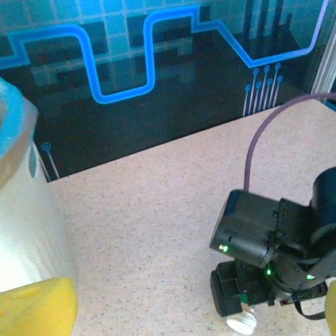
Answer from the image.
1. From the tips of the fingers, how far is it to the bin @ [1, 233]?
26.0 cm in a straight line.
